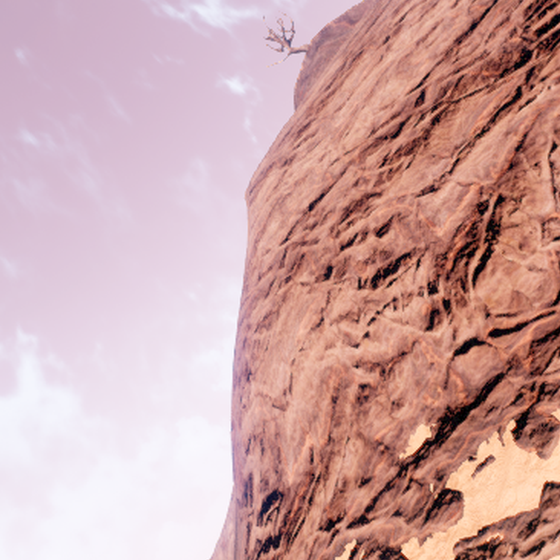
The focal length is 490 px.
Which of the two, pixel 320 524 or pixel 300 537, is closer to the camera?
pixel 320 524

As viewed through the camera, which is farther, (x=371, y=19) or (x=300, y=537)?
(x=371, y=19)

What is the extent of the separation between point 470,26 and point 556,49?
7.29 ft

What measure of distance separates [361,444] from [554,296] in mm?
2110

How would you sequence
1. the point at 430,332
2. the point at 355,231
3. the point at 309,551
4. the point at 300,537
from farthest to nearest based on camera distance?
1. the point at 355,231
2. the point at 300,537
3. the point at 309,551
4. the point at 430,332

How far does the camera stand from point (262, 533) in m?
5.78

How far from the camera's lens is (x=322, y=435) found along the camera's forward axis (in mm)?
5070

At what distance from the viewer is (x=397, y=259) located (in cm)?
474

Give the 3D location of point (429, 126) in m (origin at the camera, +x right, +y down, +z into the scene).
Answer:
(1.77, -1.82, 5.55)

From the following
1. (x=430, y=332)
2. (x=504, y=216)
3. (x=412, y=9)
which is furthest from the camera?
(x=412, y=9)

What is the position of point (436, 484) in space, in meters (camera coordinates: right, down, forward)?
(0.94, 1.19, 3.01)

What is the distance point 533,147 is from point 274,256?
15.7 ft

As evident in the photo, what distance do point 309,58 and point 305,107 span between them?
15.5m

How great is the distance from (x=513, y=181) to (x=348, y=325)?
2171mm

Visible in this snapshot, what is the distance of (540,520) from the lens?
2064 mm

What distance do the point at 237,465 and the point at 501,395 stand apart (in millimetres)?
5066

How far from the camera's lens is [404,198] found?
16.9 feet

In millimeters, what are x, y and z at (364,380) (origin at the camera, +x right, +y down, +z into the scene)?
(809, 903, 4656)

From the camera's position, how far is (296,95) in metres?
26.0

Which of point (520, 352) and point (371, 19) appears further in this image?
point (371, 19)

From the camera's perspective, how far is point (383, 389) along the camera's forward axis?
171 inches

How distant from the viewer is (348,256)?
5622 mm

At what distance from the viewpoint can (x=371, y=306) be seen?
16.1 ft
